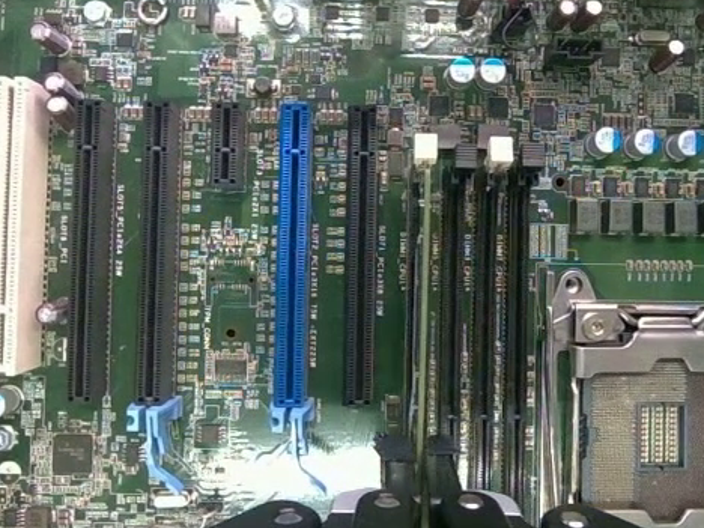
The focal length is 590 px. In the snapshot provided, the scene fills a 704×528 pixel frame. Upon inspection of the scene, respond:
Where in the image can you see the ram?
[423,316]

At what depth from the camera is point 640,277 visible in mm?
184

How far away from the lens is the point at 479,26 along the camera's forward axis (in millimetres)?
184

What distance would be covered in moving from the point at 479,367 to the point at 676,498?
2.94 inches

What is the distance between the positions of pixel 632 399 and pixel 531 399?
0.104 ft

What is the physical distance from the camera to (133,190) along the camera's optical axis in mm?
186

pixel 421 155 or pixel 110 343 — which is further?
pixel 110 343

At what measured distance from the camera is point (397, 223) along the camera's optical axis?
185 millimetres

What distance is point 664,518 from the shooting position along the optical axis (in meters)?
0.182

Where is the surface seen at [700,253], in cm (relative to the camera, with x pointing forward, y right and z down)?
(18.3, 11.2, -0.3)

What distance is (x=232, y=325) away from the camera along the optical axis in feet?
0.615

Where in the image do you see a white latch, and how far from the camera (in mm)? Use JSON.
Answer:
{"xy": [426, 146], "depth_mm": 166}

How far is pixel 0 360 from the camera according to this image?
0.577ft

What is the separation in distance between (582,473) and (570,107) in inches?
4.54

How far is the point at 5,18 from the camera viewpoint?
18.7 cm

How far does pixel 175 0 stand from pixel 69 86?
0.042 meters

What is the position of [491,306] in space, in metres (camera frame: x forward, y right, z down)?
(0.183, 0.043, 0.013)

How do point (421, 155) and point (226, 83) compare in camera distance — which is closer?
point (421, 155)

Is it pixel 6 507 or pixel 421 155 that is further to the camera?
pixel 6 507

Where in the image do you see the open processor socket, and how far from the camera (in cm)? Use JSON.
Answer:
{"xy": [659, 430], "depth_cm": 18.3}
